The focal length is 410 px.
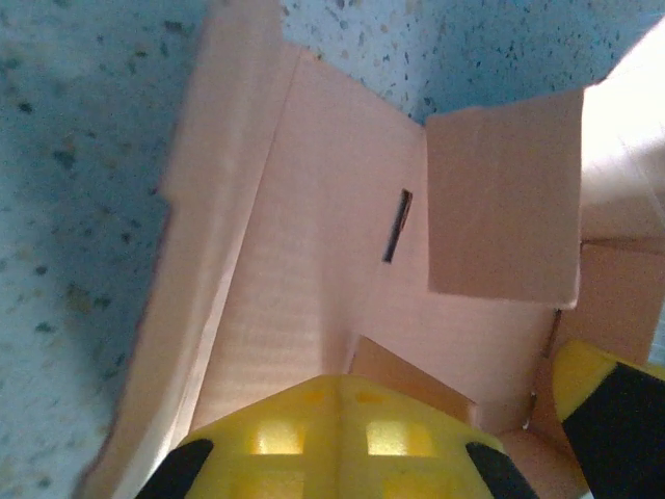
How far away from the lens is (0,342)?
0.06m

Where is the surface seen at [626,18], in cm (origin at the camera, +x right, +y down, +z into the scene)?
(13.9, -10.9, 19.0)

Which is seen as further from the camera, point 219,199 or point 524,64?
point 524,64

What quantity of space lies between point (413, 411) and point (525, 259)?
4.3 centimetres

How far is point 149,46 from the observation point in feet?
0.21

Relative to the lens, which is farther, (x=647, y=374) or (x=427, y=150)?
(x=647, y=374)

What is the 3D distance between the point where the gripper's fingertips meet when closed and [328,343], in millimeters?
16

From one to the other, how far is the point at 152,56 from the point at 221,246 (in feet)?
0.12

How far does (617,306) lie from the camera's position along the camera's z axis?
7.10 inches

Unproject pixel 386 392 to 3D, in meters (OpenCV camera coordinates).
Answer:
(0.011, 0.029, 0.080)

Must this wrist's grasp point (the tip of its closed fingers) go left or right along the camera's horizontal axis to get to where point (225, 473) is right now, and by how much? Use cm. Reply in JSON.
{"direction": "left", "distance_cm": 1.6}

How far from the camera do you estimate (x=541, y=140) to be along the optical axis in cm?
8.6

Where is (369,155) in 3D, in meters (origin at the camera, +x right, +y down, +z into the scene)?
(0.009, -0.023, 0.101)

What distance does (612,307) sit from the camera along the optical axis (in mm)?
182

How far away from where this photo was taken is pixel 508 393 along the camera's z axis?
187 millimetres

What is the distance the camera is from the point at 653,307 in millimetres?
171

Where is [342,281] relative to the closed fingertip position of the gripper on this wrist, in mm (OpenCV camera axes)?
(1, -26, 11)

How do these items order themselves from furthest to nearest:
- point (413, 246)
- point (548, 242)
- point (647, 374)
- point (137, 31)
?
point (647, 374) > point (413, 246) > point (548, 242) > point (137, 31)

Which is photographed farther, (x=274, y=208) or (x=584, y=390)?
(x=584, y=390)

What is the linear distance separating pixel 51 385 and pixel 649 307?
0.21 metres

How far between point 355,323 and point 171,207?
5.9 centimetres

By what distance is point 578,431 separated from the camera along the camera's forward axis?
0.538ft

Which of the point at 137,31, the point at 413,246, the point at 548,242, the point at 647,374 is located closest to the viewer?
the point at 137,31

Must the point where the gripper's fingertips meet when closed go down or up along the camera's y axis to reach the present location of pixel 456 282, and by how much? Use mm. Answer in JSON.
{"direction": "up", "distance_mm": 26}

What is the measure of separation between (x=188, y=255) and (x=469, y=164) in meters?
0.07

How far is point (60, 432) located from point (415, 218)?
0.311 feet

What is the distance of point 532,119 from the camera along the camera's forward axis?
3.41 inches
